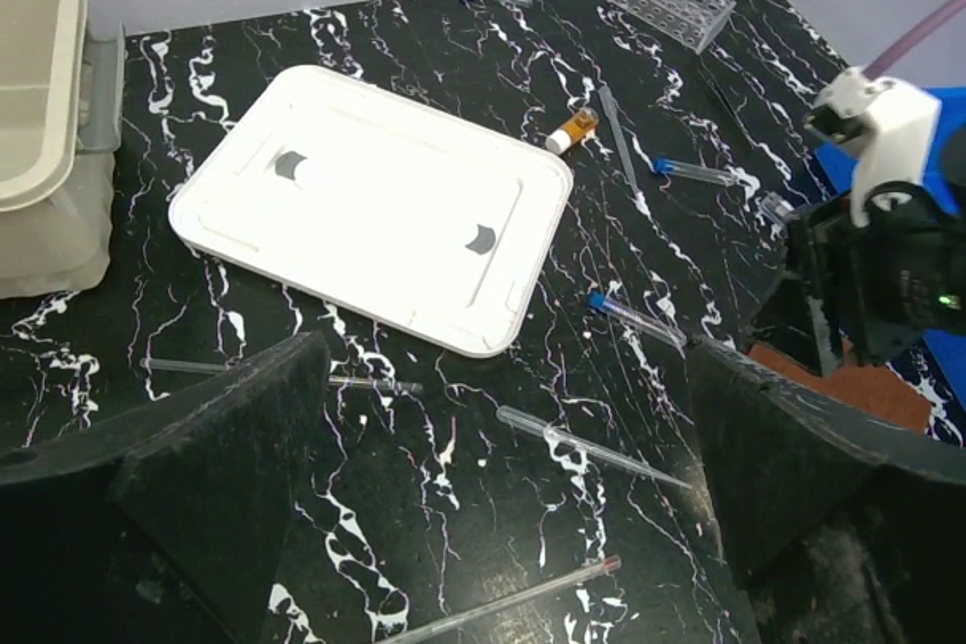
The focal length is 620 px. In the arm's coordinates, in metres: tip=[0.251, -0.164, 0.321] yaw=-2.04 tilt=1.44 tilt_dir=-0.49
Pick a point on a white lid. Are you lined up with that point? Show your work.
White lid: pixel (369, 199)
Spot straight below the gripper: (427, 550)
Gap right in the picture: about -0.074 m
Gap up in the picture: about 0.276 m
Picture right, in the arm's axes = (cos(yaw), sin(yaw)) = (cos(-2.04), sin(-2.04)) = (-0.452, -0.892)
Picture up, in the arm's axes = (-sin(yaw), cos(yaw)) = (0.892, -0.452)
Move = gap right * picture right + gap up * picture up = -0.074 * (-0.452, -0.892) + 0.276 * (0.892, -0.452) = (0.280, -0.059) m
New position = tip + move = (0.251, -0.164) + (0.280, -0.059) = (0.531, -0.223) m
Distance to move = sqrt(0.280^2 + (-0.059)^2) = 0.286 m
Lined up (within 0.02 m)? 0.286 >= 0.02, so no
